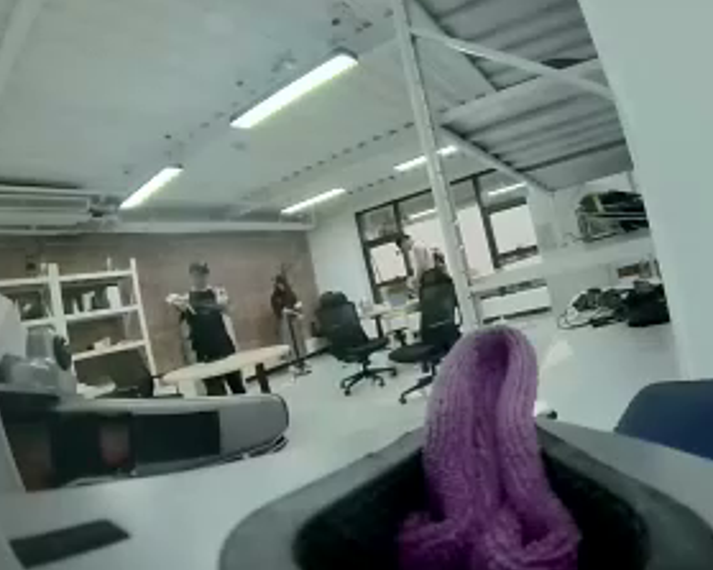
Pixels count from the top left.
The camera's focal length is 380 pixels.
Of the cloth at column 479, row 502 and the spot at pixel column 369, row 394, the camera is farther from the spot at pixel column 369, row 394.
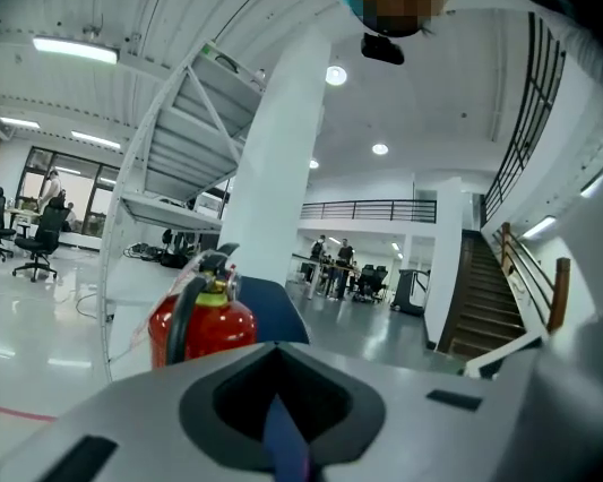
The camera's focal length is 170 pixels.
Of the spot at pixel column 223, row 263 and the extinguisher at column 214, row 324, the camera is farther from the spot at pixel column 223, row 263.
